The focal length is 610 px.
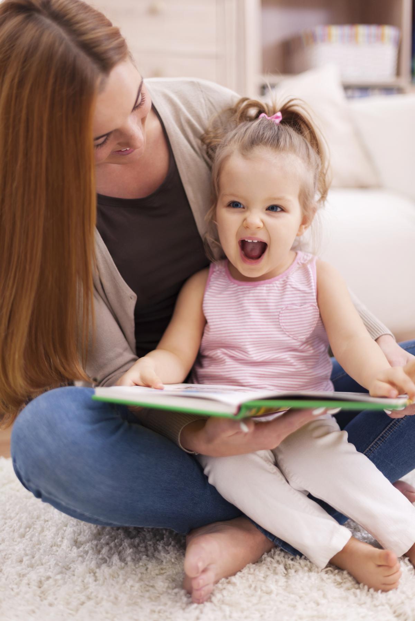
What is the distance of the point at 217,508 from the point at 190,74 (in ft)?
6.59

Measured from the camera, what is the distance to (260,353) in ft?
3.10

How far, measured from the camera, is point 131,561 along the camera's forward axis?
0.84 metres

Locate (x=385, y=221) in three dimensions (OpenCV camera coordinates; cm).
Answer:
(53, -27, 180)

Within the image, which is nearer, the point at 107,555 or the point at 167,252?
the point at 107,555

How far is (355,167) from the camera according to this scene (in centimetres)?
206

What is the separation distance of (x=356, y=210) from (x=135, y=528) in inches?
47.3

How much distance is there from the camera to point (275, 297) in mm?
970

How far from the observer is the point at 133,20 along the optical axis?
7.61ft

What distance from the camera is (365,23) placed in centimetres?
308

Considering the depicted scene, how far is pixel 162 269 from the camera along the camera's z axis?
103 cm

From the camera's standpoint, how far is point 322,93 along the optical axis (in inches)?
81.9

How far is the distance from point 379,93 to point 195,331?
220cm

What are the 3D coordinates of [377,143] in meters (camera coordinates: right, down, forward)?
(0.57, -0.56, 2.04)

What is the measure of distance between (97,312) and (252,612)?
1.62 ft

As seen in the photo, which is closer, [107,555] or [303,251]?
[107,555]

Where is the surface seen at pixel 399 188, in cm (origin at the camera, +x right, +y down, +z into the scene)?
(64, -41, 201)

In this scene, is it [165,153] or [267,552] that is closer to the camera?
[267,552]

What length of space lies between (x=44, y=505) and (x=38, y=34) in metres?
0.73

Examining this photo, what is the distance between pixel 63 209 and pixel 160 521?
1.43 ft

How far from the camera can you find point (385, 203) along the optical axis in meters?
1.88
